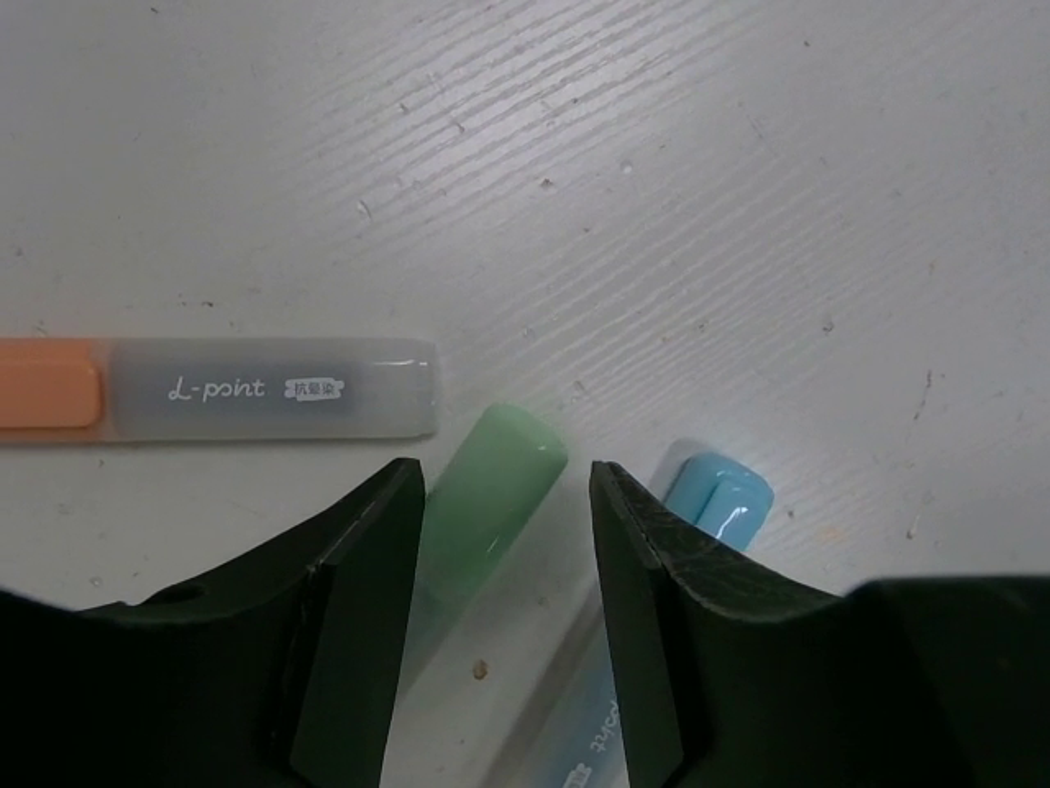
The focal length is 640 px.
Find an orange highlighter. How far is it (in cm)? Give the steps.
Position in the image: (53, 394)
Edge pixels: (219, 340), (219, 439)
Size in pixels = 439 − 340 = 99 px
True size ≈ 2.3 cm
Depth = focal length × true size / size in pixels = 640 × 2.3 / 99 = 14.9 cm
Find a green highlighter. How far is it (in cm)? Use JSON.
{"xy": [493, 493], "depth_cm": 15.2}
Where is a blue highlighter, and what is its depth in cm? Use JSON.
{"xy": [716, 499], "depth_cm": 15.5}
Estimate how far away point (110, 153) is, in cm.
14.7
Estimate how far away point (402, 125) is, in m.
0.152
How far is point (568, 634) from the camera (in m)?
0.168
